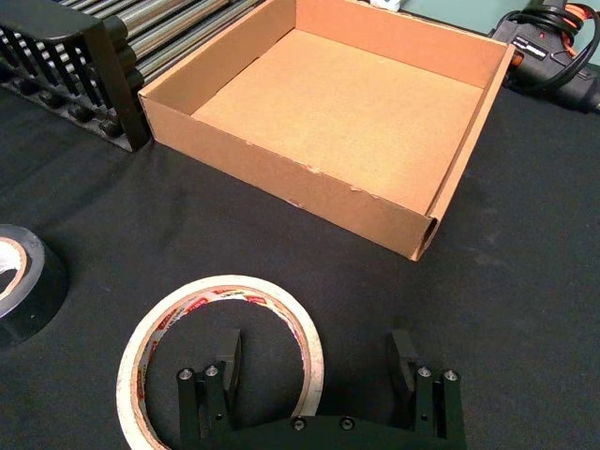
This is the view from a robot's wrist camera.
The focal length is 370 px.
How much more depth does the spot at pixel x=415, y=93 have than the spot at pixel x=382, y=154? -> Looks like 4.4 centimeters.
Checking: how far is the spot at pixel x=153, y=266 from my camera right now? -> Its depth is about 20.4 centimeters.
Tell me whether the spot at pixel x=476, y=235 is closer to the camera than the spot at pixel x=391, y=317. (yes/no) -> No.
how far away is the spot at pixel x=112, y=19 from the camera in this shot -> 20.4 centimeters from the camera.
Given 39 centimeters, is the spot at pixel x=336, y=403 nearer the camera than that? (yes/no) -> Yes.
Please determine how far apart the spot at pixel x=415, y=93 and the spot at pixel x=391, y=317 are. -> Around 20.0 centimeters, point to point.
